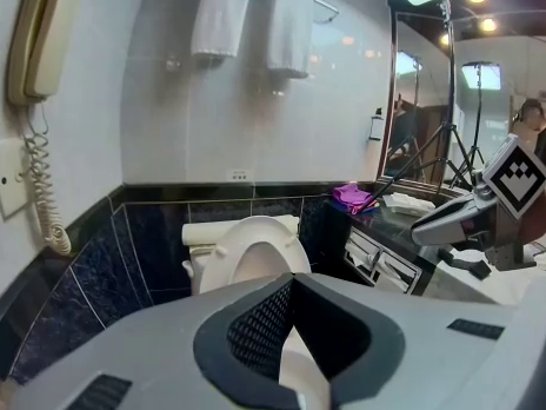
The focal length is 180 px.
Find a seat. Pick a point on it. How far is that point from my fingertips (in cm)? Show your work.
Where the fingertips would meet: pixel (302, 265), depth ≈ 11.0 cm
Seat: pixel (270, 227), depth ≈ 52.3 cm
Ahead = object depth - fingertip depth = 52.3 - 11.0 = 41.3 cm
Right of the fingertips ≈ -7.0 cm
Down from the fingertips ≈ 8.1 cm
Straight-line distance = sqrt(ahead^2 + right^2 + down^2) = sqrt(41.3^2 + (-7.0)^2 + 8.1^2) = 42.7 cm
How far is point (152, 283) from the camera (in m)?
0.575
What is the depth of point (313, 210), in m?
0.825
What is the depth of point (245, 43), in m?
0.510
